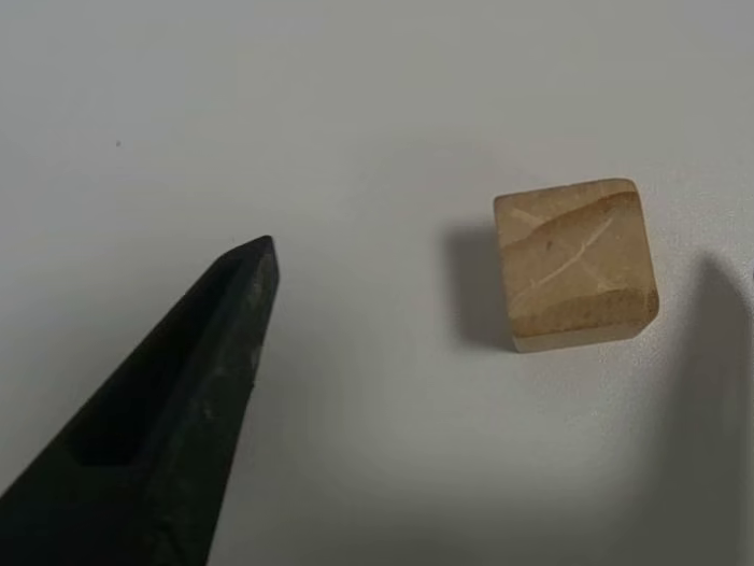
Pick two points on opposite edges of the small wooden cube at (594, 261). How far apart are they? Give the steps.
Real span ≈ 2.5 cm
Edges: (501, 276), (650, 253)
Apparent span = sqrt((650 - 501)^2 + (276 - 253)^2) = 151 px
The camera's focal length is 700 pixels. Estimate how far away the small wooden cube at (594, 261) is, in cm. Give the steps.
Distance = focal length * real span / apparent span = 700 * 2.5 / 151 = 11.6 cm
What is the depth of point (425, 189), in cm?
15.1
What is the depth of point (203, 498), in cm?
8.8
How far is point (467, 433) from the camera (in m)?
0.139
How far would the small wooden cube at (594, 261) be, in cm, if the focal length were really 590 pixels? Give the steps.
Distance = focal length * real span / apparent span = 590 * 2.5 / 151 = 9.8 cm
